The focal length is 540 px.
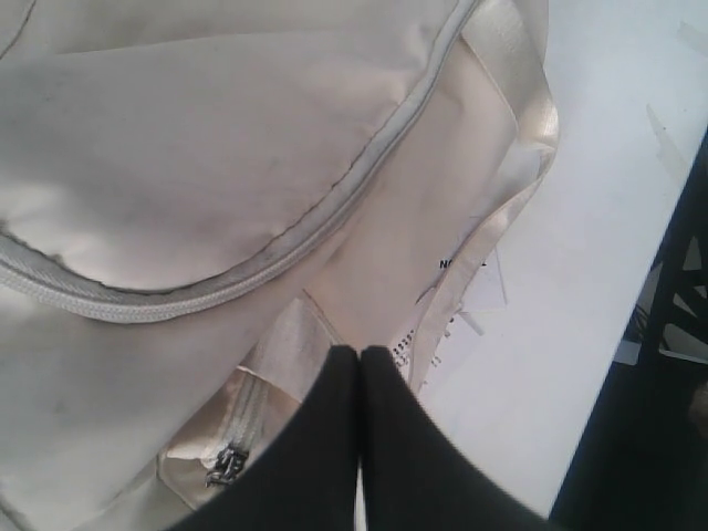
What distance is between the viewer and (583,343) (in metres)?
0.369

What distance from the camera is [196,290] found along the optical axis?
16.7cm

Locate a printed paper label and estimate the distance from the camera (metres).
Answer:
(490, 290), 0.370 metres

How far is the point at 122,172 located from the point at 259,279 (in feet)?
0.174

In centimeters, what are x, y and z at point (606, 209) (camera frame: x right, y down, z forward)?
(18.6, -2.3, 40.1)

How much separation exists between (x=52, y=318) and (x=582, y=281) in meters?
0.332

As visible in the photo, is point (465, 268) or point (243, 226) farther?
point (465, 268)

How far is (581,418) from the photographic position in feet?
1.171

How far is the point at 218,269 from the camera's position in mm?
172

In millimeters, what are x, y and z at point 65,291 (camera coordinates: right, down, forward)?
(-82, 15, 158)

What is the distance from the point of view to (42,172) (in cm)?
15.6

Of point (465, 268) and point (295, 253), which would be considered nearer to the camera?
point (295, 253)

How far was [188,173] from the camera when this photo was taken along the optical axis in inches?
6.94

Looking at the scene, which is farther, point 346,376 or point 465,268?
point 465,268

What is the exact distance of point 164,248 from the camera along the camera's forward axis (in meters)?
0.164

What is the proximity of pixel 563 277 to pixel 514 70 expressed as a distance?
15.0 centimetres

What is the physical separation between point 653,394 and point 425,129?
0.296 metres

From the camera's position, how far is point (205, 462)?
0.184 m
